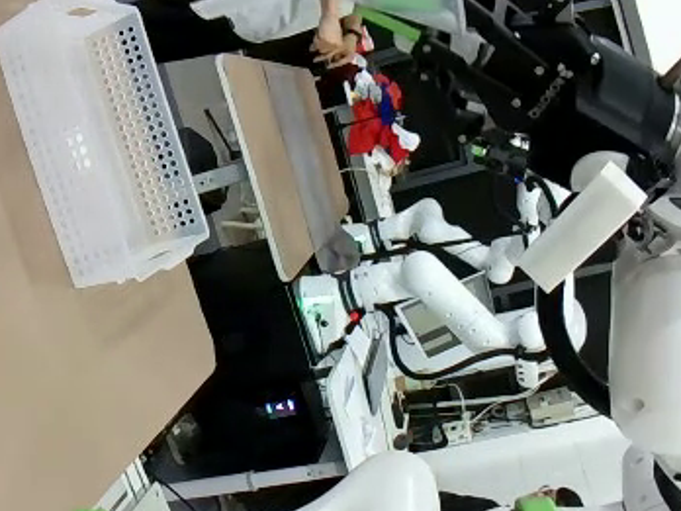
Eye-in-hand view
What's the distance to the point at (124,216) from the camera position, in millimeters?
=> 775 mm
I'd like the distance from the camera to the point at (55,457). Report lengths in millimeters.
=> 546 mm
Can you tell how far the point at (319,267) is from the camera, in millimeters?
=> 2120 mm
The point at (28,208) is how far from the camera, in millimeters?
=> 600 mm
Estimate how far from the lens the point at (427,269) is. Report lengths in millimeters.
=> 1759 mm
